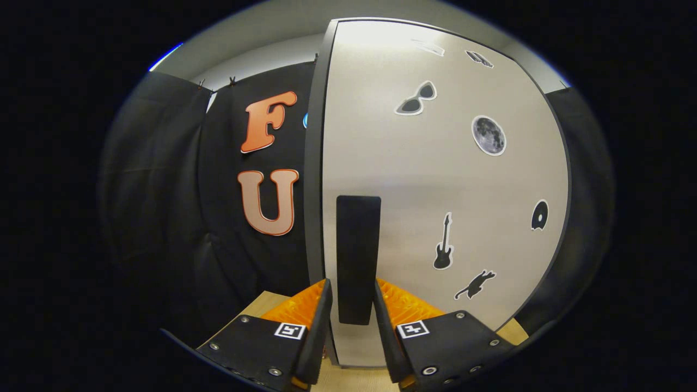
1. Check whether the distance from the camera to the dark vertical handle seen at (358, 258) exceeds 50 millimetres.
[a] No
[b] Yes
b
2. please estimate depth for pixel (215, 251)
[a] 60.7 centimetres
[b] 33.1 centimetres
a
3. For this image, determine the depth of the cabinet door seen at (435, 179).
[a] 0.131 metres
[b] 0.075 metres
a
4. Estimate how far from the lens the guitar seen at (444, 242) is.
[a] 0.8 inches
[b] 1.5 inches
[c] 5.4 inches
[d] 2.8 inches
c
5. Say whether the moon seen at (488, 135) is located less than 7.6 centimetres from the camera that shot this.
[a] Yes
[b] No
b
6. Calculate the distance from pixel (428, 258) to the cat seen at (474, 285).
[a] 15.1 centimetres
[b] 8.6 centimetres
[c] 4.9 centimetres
b
